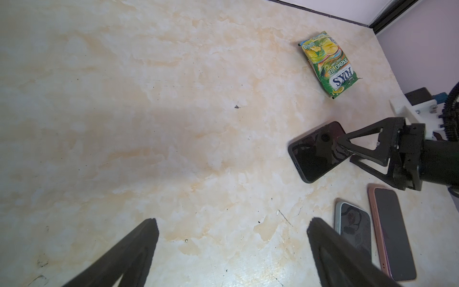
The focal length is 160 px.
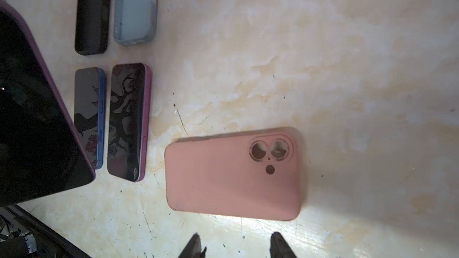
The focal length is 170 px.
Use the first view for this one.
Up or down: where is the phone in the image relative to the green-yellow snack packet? Down
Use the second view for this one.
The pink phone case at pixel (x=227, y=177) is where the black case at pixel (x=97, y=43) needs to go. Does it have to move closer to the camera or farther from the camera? Closer
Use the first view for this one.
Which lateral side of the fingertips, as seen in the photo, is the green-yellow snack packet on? Right
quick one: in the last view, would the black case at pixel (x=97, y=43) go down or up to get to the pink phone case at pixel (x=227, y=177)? Down
